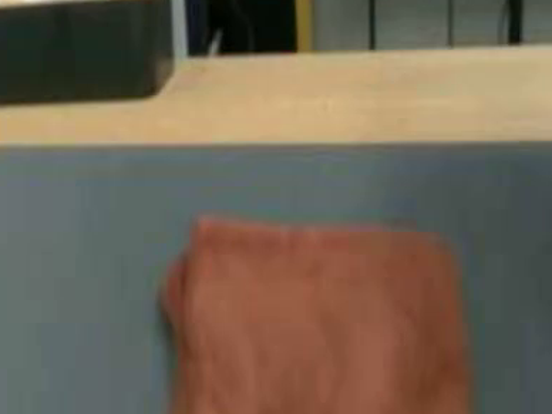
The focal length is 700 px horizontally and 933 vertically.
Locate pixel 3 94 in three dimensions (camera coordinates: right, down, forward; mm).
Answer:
(-268, -82, 657)

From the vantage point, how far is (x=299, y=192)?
1.508ft

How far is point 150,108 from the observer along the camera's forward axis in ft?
2.166

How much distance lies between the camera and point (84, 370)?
33.0 centimetres

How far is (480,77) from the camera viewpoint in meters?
0.685

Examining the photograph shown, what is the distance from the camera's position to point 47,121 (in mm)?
635

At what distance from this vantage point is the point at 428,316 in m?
0.331

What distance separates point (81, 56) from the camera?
64.8 centimetres

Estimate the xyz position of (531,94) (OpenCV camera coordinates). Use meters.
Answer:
(0.227, -0.077, 0.640)

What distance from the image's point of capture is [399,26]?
2.552 m
